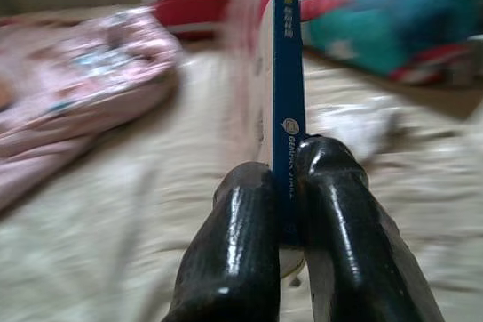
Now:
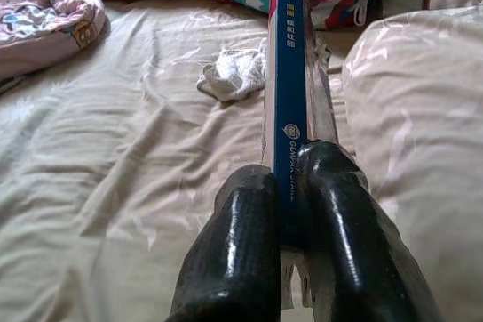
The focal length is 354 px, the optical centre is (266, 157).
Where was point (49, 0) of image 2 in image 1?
[120, 40]
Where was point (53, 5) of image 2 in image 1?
[127, 47]
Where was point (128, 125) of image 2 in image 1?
hidden
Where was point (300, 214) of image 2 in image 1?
on the gripper
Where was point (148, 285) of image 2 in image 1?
out of view
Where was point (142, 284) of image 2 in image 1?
out of view
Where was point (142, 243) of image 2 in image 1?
out of view
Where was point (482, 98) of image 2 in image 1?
out of view
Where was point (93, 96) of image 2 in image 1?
[196, 155]
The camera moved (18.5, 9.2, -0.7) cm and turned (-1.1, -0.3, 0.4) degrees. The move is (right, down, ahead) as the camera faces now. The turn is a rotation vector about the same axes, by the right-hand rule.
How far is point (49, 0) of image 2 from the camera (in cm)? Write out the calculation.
Same point in image 1: (120, 40)
Lens distortion: small
Corrected for the turn = (120, 40) rotated by (1.1, 0.3, -0.4) degrees = (120, 34)
Parallax in x = 120 - 49 = 71 px
Pixels from centre = 120 - 266 = -146 px
Depth = (focal length * move right - pixels from centre * move ahead) / parallax = (354 * 18.5 - (-146) * (-0.7)) / 71 = (6549 - 102.2) / 71 = 6446.8 / 71 = 90.8 cm
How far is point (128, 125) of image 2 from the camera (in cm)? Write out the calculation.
Same point in image 1: hidden, so can't triangulate
Estimated depth ≈ 53.8 cm
